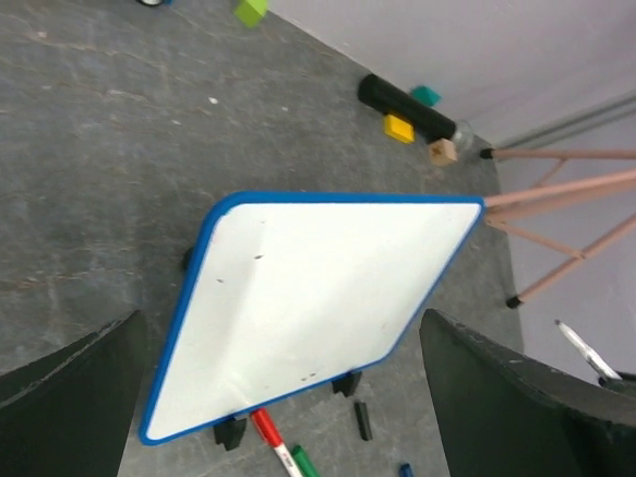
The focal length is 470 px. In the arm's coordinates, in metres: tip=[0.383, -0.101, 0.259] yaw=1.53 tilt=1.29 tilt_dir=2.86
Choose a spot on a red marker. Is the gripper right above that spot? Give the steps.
Red marker: at (261, 419)
Going straight down, the gripper lands at: (61, 378)
Gap right in the image ≈ 0.171 m
Gap up in the image ≈ -0.028 m
Image right, in the arm's axes = (cos(yaw), sin(yaw)) = (cos(1.53), sin(1.53)) = (0.041, 0.999)
Image up, in the arm's axes = (-sin(yaw), cos(yaw)) = (-0.999, 0.041)
Move = gap right × image right + gap up × image up = 0.171 × (0.041, 0.999) + (-0.028) × (-0.999, 0.041) = (0.035, 0.170) m
New position = tip + move = (0.383, -0.101) + (0.035, 0.170) = (0.418, 0.069) m
Length of the move = √(0.035² + 0.170²) = 0.174 m
Lined up (within 0.02 m)? 0.174 ≥ 0.02, so no
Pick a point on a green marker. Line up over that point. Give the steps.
Green marker: at (300, 455)
Going straight down, the gripper lands at: (61, 378)
Gap right in the image ≈ 0.219 m
Gap up in the image ≈ -0.060 m
Image right, in the arm's axes = (cos(yaw), sin(yaw)) = (cos(1.53), sin(1.53)) = (0.041, 0.999)
Image up, in the arm's axes = (-sin(yaw), cos(yaw)) = (-0.999, 0.041)
Move = gap right × image right + gap up × image up = 0.219 × (0.041, 0.999) + (-0.060) × (-0.999, 0.041) = (0.069, 0.216) m
New position = tip + move = (0.383, -0.101) + (0.069, 0.216) = (0.452, 0.115) m
Length of the move = √(0.069² + 0.216²) = 0.227 m
Lined up already (within 0.02 m)? 0.227 ≥ 0.02, so no
